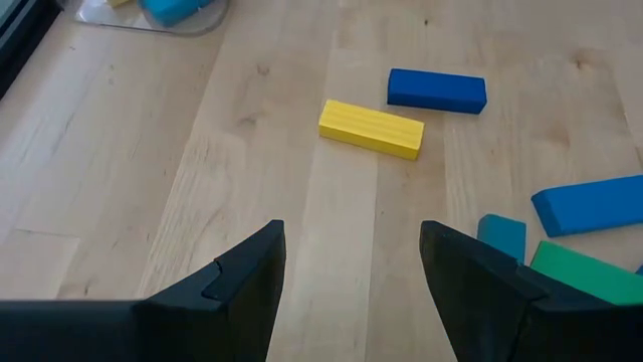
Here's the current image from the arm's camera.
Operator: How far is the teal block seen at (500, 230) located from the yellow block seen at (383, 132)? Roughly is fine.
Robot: 97 mm
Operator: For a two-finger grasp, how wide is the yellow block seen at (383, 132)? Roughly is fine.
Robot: 27 mm
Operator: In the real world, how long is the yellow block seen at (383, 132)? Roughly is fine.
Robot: 72 mm
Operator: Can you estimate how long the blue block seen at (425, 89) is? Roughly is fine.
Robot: 72 mm
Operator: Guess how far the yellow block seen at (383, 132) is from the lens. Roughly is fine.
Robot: 227 mm
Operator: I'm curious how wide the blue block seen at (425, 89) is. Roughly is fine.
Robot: 27 mm
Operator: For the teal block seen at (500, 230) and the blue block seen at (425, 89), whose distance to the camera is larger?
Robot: the blue block
